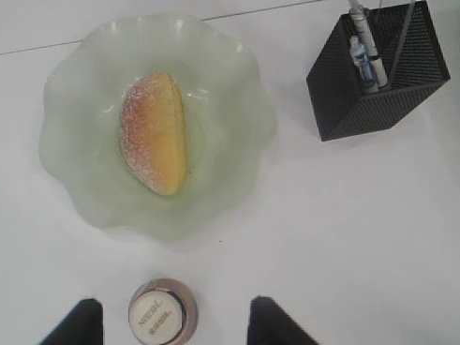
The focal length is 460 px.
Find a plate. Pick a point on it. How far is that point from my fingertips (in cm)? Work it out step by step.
Where the fingertips would meet: at (176, 331), depth ≈ 12.0 cm
Plate: at (242, 112), depth ≈ 44.6 cm
Ahead = object depth - fingertip depth = 44.6 - 12.0 = 32.6 cm
Right of the fingertips ≈ 7.0 cm
Down from the fingertips ≈ -12.6 cm
Total distance = √(ahead² + right² + down²) = √(32.6² + 7.0² + (-12.6)²) = 35.6 cm
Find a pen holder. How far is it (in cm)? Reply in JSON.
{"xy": [354, 94], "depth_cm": 37.6}
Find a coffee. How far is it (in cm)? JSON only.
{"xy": [162, 316], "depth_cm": 28.0}
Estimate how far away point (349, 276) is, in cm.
44.2
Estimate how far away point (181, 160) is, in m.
0.423
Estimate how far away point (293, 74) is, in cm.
48.8
